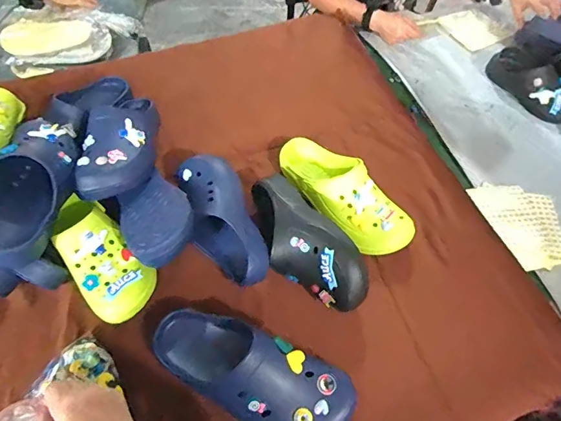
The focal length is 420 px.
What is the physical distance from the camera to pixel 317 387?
58.1 cm

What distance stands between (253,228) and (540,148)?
81.4cm

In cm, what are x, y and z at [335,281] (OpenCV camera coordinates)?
(8.4, 11.0, 65.4)

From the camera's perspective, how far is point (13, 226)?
62.3 cm

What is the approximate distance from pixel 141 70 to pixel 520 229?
35.94 inches

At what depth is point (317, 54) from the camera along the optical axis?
3.386ft

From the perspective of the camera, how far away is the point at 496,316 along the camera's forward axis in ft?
2.340

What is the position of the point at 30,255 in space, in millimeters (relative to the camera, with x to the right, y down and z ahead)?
(-372, 67, 631)

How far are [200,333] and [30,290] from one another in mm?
296

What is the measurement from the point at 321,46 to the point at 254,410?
0.840 m

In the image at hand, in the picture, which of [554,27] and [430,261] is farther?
[554,27]

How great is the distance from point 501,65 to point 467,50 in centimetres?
12.5

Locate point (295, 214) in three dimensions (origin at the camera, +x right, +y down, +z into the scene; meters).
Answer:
(0.024, 0.007, 0.670)

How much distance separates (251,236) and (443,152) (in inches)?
22.50

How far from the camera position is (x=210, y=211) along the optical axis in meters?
0.685

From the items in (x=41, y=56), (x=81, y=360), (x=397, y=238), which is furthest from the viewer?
(x=41, y=56)

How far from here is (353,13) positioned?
4.425 ft

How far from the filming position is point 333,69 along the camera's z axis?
3.326ft

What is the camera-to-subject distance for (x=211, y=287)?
2.406ft

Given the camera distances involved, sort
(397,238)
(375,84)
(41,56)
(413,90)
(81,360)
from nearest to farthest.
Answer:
(81,360), (397,238), (375,84), (413,90), (41,56)

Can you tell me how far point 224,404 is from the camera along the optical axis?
1.884 feet

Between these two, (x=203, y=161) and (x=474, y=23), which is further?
(x=474, y=23)

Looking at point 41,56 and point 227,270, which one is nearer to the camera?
point 227,270
